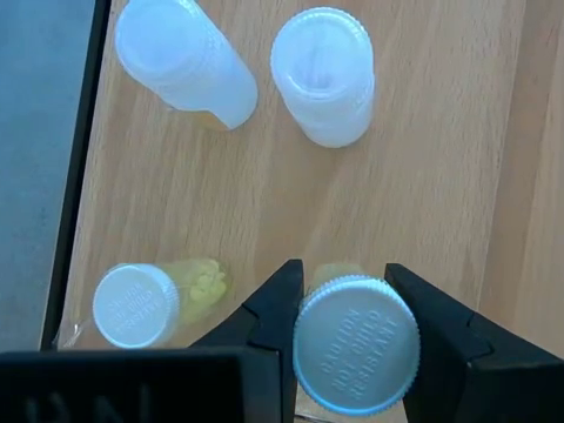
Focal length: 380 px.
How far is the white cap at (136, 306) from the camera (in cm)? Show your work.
Physical size ≈ 2.6 cm
Opposite edges: (93, 306), (179, 306)
Size in the image = 179 − 93 = 86 px
Distance from the camera = focal length × physical size ÷ size in the image = 380 × 2.6 ÷ 86 = 11.5 cm
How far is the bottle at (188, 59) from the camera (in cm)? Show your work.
Physical size ≈ 3.1 cm
Opposite edges: (153, 91), (220, 32)
Size in the image = √((220 − 153)² + (91 − 32)²) = 89 px
Distance from the camera = focal length × physical size ÷ size in the image = 380 × 3.1 ÷ 89 = 13.2 cm
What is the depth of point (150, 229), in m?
0.18
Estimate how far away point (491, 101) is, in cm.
16.5
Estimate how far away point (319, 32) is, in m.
0.11
